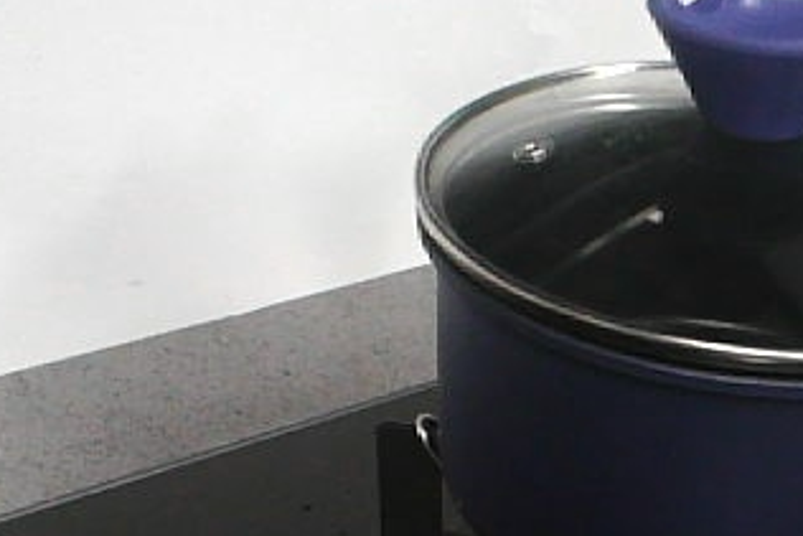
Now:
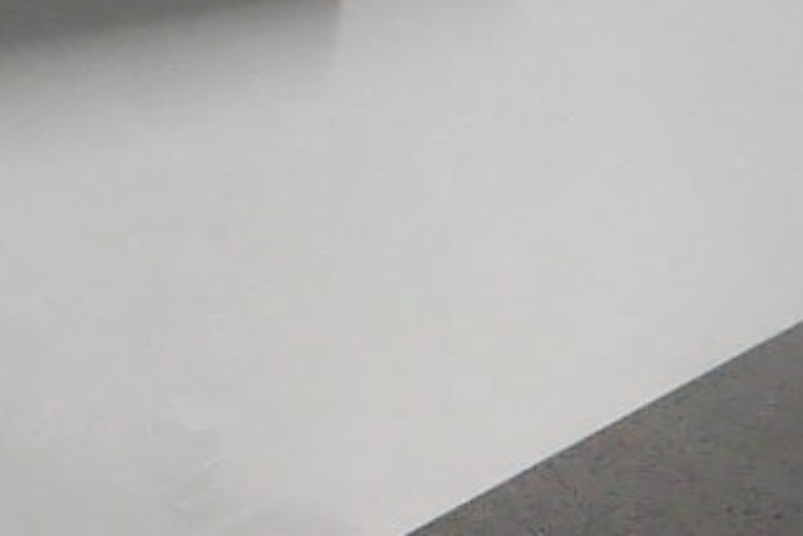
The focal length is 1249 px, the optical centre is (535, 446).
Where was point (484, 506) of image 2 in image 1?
hidden
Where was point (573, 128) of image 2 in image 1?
out of view
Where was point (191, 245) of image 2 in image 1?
out of view
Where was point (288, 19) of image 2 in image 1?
out of view
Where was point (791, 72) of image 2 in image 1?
out of view
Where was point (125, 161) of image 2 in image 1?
out of view
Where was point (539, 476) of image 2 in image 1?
out of view
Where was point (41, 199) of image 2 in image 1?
out of view
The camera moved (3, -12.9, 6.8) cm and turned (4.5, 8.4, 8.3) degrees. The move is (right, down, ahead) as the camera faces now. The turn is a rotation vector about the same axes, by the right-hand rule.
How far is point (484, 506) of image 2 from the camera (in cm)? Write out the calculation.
Same point in image 1: hidden, so can't triangulate
Depth by eye ≈ 63.8 cm
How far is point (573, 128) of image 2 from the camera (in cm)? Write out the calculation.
Same point in image 1: out of view, so can't triangulate
Depth by eye ≈ 59.1 cm
